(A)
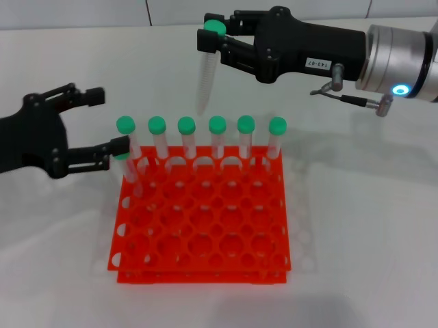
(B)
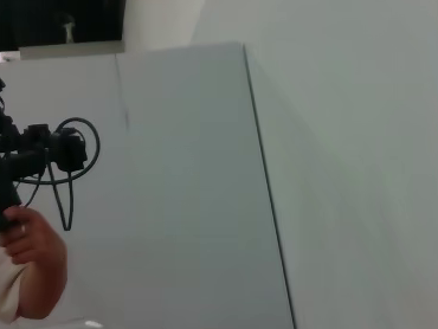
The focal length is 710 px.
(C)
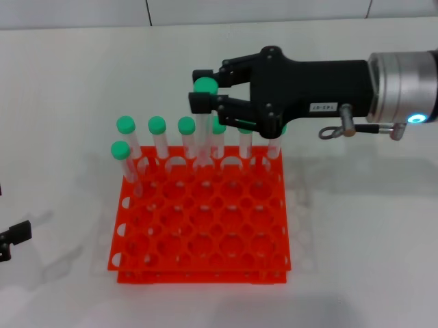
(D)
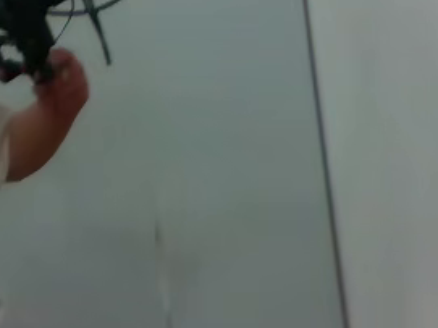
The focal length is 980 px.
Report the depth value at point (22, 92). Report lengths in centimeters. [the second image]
~168 centimeters.
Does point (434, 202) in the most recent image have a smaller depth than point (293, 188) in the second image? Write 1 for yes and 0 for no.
1
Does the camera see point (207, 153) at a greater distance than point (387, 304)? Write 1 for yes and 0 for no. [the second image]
1
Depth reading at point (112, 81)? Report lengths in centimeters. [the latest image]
~167 centimeters.
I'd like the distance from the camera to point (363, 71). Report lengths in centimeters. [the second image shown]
~126 centimeters.
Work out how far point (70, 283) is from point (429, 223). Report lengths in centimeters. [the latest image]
~62 centimeters.
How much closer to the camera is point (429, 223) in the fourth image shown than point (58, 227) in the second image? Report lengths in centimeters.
22 centimeters.
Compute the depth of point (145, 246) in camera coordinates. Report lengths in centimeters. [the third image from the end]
~167 centimeters.
